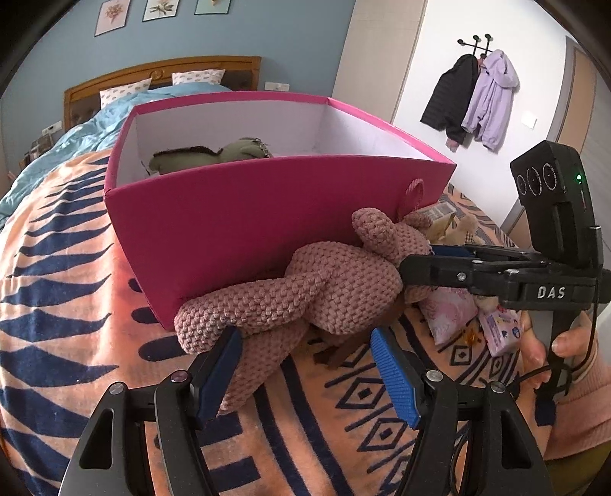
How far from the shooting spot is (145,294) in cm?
10.1

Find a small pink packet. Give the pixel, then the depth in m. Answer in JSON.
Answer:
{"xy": [500, 328], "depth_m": 0.165}

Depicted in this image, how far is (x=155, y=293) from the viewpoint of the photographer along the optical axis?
10.5cm

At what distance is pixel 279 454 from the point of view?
0.099 meters

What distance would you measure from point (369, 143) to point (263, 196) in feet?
0.849

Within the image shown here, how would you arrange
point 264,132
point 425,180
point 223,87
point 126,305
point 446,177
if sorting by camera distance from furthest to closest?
point 223,87
point 264,132
point 446,177
point 425,180
point 126,305

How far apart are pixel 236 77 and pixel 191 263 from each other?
6.920 feet

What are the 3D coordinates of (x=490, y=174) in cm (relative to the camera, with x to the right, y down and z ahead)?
(114.7, -59.7, 105.8)

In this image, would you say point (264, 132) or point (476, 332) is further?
point (264, 132)

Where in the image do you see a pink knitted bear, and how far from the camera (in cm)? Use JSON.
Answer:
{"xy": [325, 290], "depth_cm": 12.3}

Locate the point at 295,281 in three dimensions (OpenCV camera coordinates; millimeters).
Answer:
(-6, 6, 119)

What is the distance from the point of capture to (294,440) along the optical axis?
107mm

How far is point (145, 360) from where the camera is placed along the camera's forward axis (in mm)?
113

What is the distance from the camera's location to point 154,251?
0.286 feet

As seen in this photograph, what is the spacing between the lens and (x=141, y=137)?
0.199 m

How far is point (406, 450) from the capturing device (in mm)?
107

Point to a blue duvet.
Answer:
(76, 130)

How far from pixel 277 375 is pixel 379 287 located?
0.263 ft

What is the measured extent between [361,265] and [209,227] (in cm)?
7.9

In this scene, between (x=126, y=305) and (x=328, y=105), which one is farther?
(x=328, y=105)

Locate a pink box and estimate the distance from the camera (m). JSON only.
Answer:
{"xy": [267, 214], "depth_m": 0.111}
